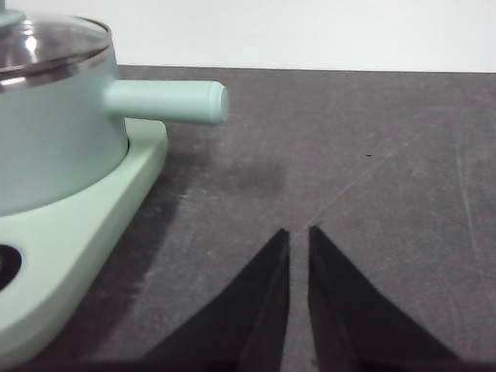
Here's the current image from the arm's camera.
The pot at <55, 103> is the target; the vertical direction the lid at <21, 46> needs to travel in the image is down.
Side of the lid at <21, 46> the gripper is on (as seen in the image): right
To line up with the gripper, the pot at <55, 103> must be moved to the right in this image.
